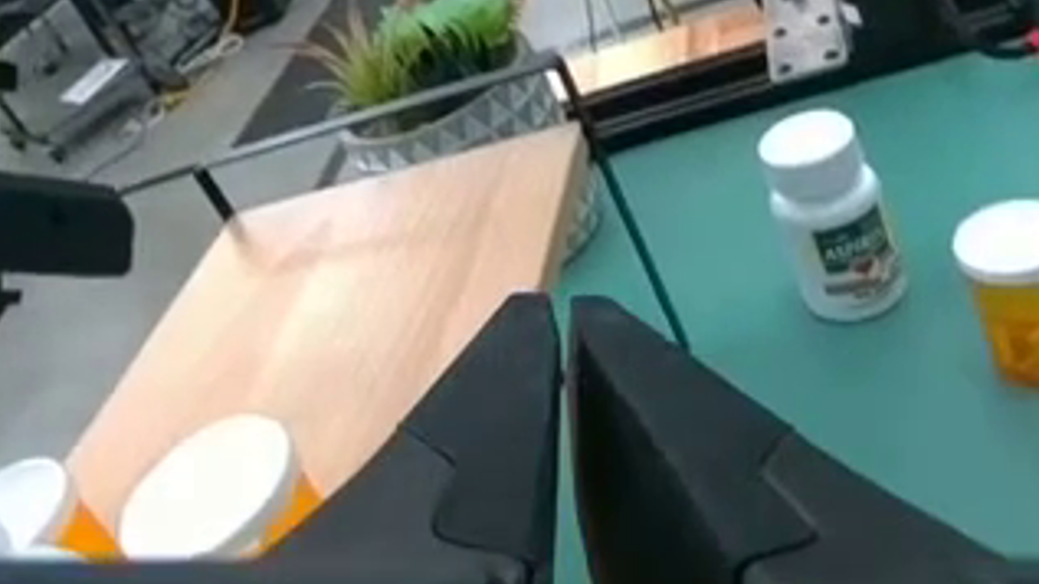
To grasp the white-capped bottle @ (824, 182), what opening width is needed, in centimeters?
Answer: 4 centimeters
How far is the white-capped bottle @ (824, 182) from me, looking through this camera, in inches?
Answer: 19 inches
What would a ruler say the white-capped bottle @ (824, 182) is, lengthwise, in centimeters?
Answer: 10 centimeters
